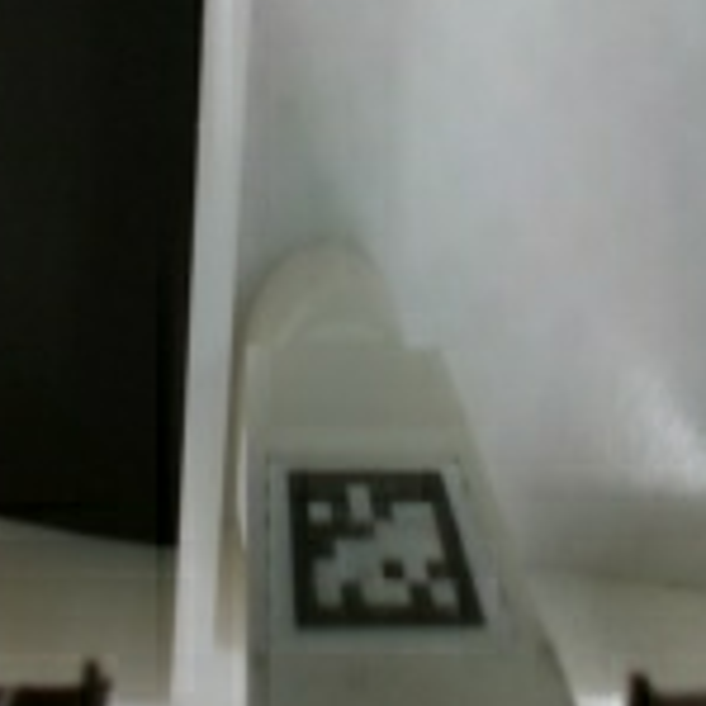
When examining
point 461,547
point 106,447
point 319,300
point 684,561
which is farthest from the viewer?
point 684,561

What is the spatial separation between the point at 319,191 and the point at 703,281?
7.9 centimetres

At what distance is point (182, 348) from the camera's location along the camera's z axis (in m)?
0.143

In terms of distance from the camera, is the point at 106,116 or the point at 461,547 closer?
the point at 461,547

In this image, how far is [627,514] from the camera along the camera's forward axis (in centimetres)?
16.4

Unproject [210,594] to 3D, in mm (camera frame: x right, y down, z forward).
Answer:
(-24, 23, 124)

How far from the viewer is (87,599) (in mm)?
137

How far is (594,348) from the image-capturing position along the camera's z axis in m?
0.155

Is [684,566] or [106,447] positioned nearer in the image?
[106,447]

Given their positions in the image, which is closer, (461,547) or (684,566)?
(461,547)

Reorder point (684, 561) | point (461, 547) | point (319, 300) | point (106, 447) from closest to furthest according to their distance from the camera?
point (461, 547), point (319, 300), point (106, 447), point (684, 561)

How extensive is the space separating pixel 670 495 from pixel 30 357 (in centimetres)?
13.2

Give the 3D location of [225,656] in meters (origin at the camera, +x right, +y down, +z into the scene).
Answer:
(-0.022, 0.029, 0.126)

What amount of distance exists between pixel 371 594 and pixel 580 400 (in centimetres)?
8.7

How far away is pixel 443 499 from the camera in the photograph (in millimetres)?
94

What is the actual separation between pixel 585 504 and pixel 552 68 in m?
0.054

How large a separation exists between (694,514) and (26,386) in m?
0.139

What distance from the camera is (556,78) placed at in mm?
143

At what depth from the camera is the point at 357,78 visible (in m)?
0.137

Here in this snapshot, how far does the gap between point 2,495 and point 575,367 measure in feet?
0.379

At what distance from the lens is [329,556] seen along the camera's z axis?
87 mm

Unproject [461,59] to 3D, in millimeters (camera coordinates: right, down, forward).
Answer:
(20, -31, 139)

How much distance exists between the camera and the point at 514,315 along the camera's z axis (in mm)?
151
